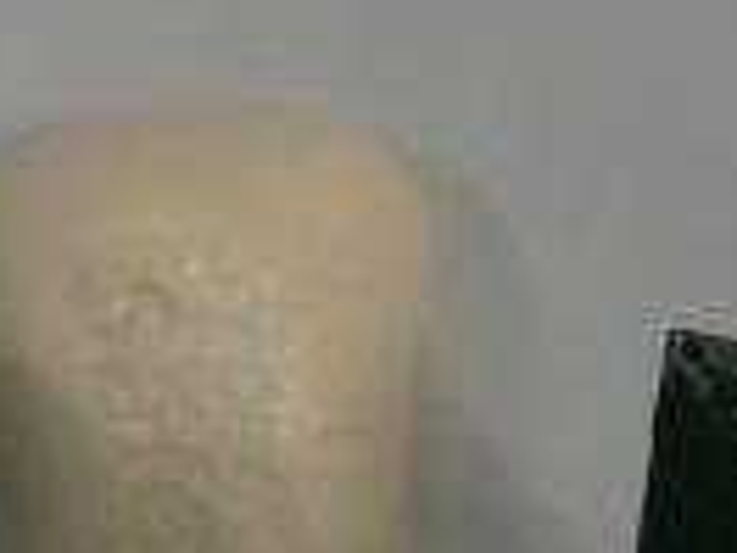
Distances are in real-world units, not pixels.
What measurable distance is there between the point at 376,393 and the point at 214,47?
5.2 centimetres

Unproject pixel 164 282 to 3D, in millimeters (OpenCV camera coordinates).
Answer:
(-17, 0, 102)

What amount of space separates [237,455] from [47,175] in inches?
1.17

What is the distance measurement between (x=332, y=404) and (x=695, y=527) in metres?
0.030

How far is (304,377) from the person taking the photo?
0.105 meters

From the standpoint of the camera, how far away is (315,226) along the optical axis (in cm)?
10.9

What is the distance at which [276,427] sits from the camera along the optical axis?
0.103 m

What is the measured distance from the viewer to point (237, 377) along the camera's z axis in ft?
0.336

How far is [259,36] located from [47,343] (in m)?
0.055

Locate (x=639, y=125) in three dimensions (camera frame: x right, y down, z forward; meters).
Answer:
(0.030, -0.017, 0.148)

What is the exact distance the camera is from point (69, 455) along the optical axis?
0.327 feet

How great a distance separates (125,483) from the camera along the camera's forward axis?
9.9cm

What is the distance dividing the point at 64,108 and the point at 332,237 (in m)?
0.045

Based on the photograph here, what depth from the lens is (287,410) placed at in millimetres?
103

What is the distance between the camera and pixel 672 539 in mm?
100

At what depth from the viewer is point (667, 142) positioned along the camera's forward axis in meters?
0.148

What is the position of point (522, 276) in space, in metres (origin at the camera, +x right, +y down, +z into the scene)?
(0.017, 0.000, 0.143)
